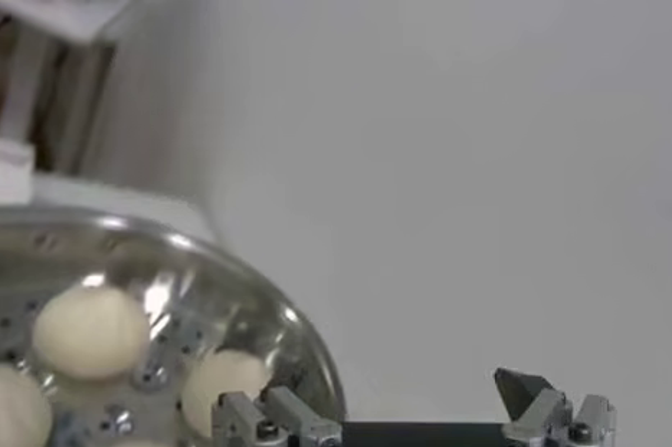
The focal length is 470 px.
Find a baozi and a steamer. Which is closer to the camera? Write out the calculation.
Baozi: at (89, 329), depth: about 33.4 cm
Steamer: at (215, 272), depth: about 42.4 cm
Compare the depths: 33.4 < 42.4
Closer: baozi
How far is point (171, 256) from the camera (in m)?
0.41
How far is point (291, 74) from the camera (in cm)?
76.4
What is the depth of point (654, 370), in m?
0.35
